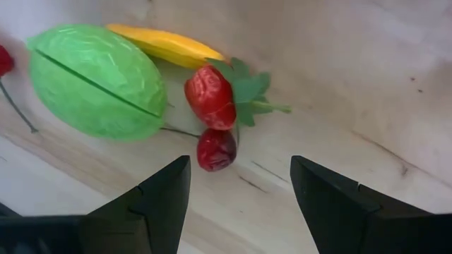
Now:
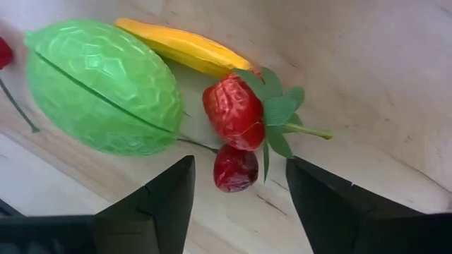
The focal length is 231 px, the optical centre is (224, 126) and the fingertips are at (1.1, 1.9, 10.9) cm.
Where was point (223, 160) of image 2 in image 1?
[204, 142]
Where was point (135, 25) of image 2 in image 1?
[124, 29]
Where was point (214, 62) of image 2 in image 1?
[192, 56]
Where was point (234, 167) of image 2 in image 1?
[214, 147]
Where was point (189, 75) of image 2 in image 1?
[173, 71]
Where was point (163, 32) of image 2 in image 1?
[148, 33]
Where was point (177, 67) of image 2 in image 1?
[162, 64]
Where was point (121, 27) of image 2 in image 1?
[112, 30]
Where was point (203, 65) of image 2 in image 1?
[183, 60]
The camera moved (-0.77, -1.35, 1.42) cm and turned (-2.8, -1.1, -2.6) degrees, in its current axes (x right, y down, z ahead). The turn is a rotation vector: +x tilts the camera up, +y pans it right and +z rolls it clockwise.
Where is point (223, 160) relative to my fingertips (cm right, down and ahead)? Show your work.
In image 1: (204, 142)
Lens distortion: small
Without the rotation = (204, 142) rotated by (2.8, 1.1, 2.6) degrees = (208, 130)
Disparity in y = 130 − 160 = -30 px
Pixels from centre = 130 − 126 = 4 px
Depth = (focal length × move down − pixels from centre × move ahead) / disparity = (231 × (-1.35) − 4 × 1.42) / (-30) = (-311.85 − 5.68) / (-30) = -317.53 / (-30) = 10.6 cm
Right of the camera = (x − centre x) × depth / focal length = (223 − 224) × 10.6 / 231 = 0.0 cm
Down from the camera = (y − centre y) × depth / focal length = (160 − 126) × 10.6 / 231 = 1.6 cm
From the fingertips = (right, down, depth) − fingertips = (0.0, 1.6, 10.6) − (1.1, 1.9, 10.9) = (-1.1, -0.3, -0.3) cm
Between the fingers? yes
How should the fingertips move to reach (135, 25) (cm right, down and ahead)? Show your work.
In image 1: (124, 29)
Lens distortion: small, but the shift is too small to rely on once the turn is undone
Depth ≈ 10.4 cm
Right of the camera = (x − centre x) × depth / focal length = (135 − 224) × 10.4 / 231 = -4.0 cm
Down from the camera = (y − centre y) × depth / focal length = (25 − 126) × 10.4 / 231 = -4.5 cm
From the fingertips = (right, down, depth) − fingertips = (-4.0, -4.5, 10.4) − (1.1, 1.9, 10.9) = (-5.1, -6.4, -0.5) cm
Between the fingers? no
